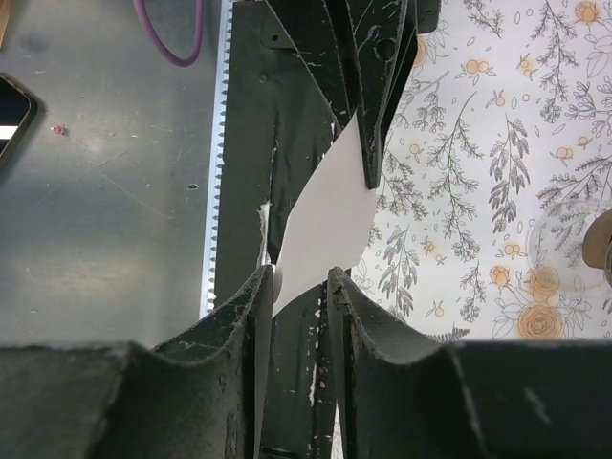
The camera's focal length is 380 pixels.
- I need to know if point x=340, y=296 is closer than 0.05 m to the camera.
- Nope.
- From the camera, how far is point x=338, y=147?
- The depth is 175 mm.
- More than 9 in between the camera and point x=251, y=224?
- Yep.
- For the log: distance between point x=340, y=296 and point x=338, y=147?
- roughly 86 mm
